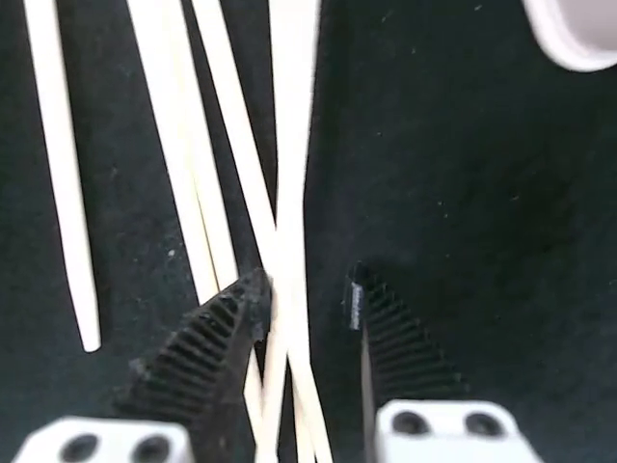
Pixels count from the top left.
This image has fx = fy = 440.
1. What's the depth of the crossed wooden chopsticks at (294, 96) in this frame? Use a full sentence.
The camera is separated from the crossed wooden chopsticks at (294, 96) by 113 millimeters.
2. How far does the camera sit from the spot at pixel (79, 178)? Use a full sentence.
The camera sees the spot at pixel (79, 178) at a depth of 113 millimeters.
3. From the camera's point of view, is the spot at pixel (600, 56) or the spot at pixel (574, 224) farther away? Use a full sentence.
From the camera's viewpoint, the farther of the spot at pixel (574, 224) and the spot at pixel (600, 56) is the spot at pixel (574, 224).
